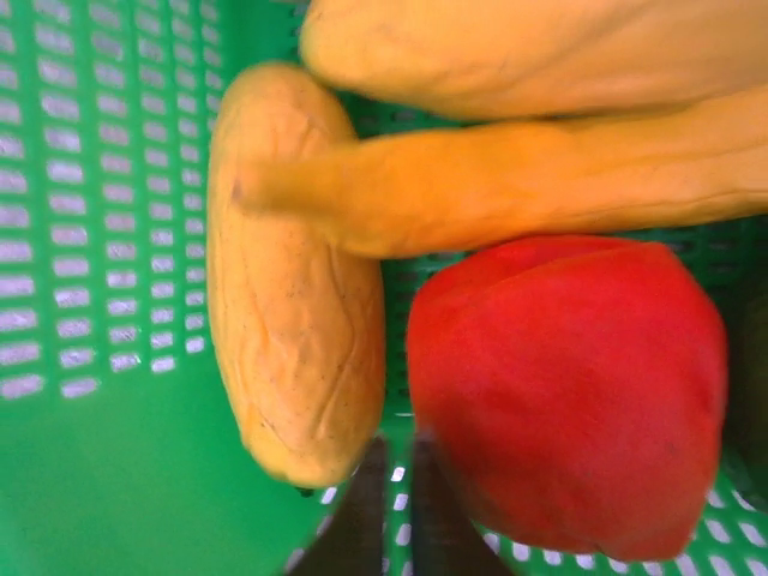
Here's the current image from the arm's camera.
If something is placed just right of the red fruit at (564, 384) in the picture, is it on the side of the red fruit at (564, 384) that faces the yellow oblong fruit at (294, 288)? -> no
Measuring how far the yellow oblong fruit at (294, 288) is from the banana at (504, 192), with the tape's end hooked on the banana at (504, 192), which way does the tape run across the photo: left or right? -> left
